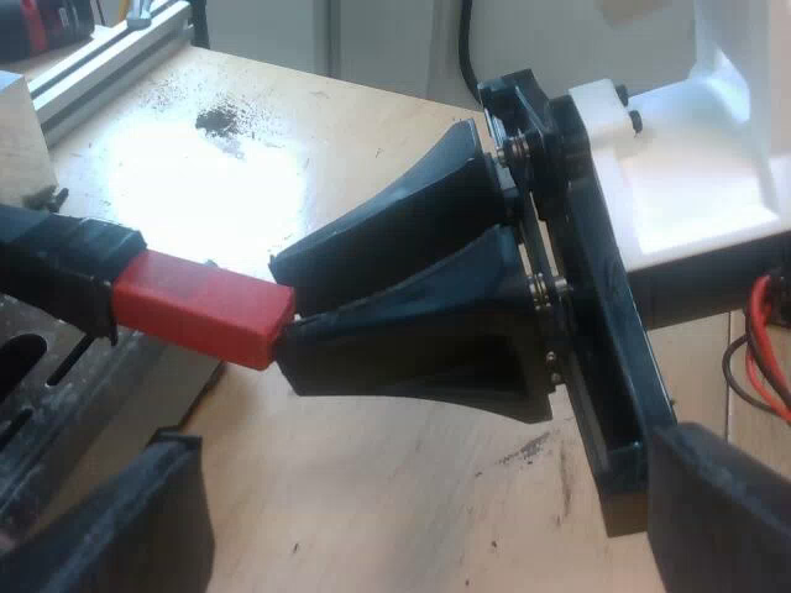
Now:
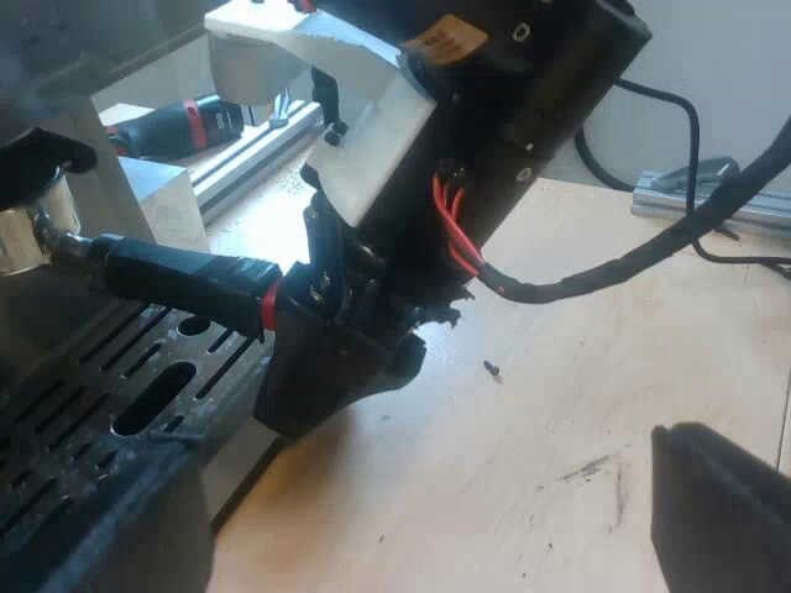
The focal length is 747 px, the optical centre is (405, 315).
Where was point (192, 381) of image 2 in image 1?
[42, 360]
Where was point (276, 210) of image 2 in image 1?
[139, 131]
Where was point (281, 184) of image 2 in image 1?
[143, 99]
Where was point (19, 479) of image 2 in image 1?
out of view
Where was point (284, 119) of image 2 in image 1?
[146, 19]
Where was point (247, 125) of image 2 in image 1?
[98, 24]
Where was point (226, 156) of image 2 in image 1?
[74, 61]
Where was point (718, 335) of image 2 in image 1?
hidden
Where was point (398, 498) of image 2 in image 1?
[313, 494]
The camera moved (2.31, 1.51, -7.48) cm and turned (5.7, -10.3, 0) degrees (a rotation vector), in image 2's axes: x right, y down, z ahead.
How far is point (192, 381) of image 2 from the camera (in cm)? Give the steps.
Same point in image 1: (42, 360)
Lens distortion: small
Corrected for the turn = (42, 360) rotated by (-5.7, 10.3, 0) degrees = (193, 430)
Shift in y = 430 − 381 = 49 px
Pixels from centre = 430 − 315 = 115 px
Depth = (focal length × move down − pixels from centre × move ahead) ÷ shift = (747 × 1.51 − 115 × (-7.48)) ÷ 49 = (1127.97 − (-860.2)) ÷ 49 = 1988.17 ÷ 49 = 40.6 cm
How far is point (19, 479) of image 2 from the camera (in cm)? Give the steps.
Same point in image 1: out of view, so can't triangulate
Depth by eye ≈ 35.5 cm
